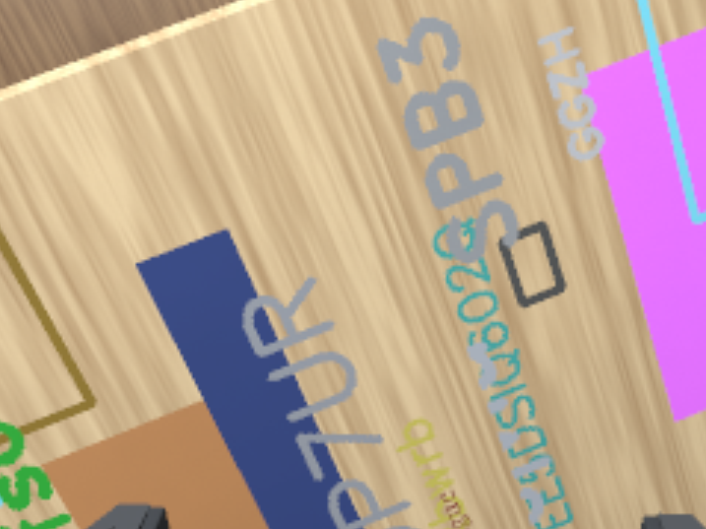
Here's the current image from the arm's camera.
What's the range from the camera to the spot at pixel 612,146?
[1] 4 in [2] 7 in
2
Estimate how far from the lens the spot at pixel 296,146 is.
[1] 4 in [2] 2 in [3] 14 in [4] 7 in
4
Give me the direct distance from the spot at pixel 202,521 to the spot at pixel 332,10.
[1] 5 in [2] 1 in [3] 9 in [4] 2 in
1
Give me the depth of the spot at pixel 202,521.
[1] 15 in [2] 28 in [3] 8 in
3
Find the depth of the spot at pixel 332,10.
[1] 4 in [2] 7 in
2
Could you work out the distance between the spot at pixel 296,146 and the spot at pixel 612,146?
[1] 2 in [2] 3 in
2
